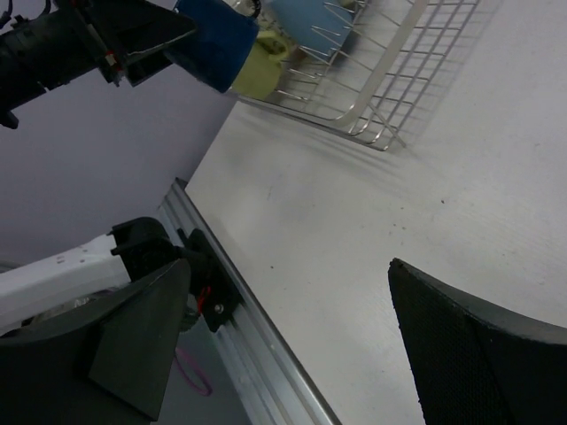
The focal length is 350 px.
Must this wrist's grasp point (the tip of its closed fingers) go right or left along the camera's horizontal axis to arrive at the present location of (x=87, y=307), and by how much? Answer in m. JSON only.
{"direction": "left", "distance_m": 0.053}

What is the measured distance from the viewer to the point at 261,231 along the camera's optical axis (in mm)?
513

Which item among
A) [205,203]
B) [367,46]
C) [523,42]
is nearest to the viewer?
[523,42]

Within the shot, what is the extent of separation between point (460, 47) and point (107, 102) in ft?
1.901

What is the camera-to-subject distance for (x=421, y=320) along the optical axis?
11.2 cm

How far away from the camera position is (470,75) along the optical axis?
0.356 meters

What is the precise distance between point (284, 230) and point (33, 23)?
338 millimetres

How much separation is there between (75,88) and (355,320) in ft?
1.964

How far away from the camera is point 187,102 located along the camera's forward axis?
0.701m

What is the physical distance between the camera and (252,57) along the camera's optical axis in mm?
526

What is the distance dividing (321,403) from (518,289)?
21.5 cm

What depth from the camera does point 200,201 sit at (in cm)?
67.3

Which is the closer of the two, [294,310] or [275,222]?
[294,310]

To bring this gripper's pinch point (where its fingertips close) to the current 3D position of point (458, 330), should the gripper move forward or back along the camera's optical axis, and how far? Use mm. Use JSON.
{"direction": "back", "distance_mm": 62}

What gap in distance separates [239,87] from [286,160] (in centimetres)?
14.7

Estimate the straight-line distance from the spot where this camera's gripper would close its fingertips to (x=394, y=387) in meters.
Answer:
0.229

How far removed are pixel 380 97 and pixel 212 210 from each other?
1.149ft

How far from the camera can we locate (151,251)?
18.06 inches

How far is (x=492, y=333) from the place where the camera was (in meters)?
0.073

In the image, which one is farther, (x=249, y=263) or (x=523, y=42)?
(x=249, y=263)

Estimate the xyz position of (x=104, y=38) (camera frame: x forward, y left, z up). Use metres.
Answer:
(0.301, 0.162, 0.157)

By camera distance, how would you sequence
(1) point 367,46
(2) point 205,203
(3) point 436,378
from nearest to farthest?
(3) point 436,378
(1) point 367,46
(2) point 205,203

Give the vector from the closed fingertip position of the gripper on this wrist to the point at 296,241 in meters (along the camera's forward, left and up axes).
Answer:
(0.306, -0.009, -0.012)

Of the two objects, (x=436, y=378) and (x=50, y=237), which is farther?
(x=50, y=237)

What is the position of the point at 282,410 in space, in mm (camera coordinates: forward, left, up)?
(382, 9, -212)

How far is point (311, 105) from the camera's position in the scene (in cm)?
52.7

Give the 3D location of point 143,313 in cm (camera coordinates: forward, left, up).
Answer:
(10.3, 4.4, -2.8)
